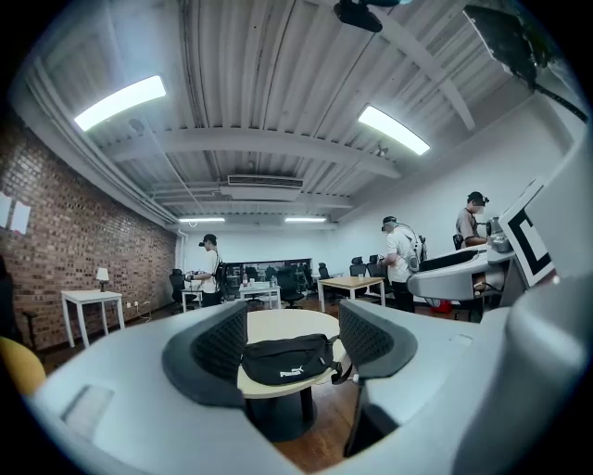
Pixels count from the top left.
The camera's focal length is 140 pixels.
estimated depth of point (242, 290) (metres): 2.40
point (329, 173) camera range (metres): 2.81
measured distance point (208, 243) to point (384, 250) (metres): 3.63
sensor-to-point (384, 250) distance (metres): 3.10
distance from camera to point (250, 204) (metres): 3.97
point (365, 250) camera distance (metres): 3.68
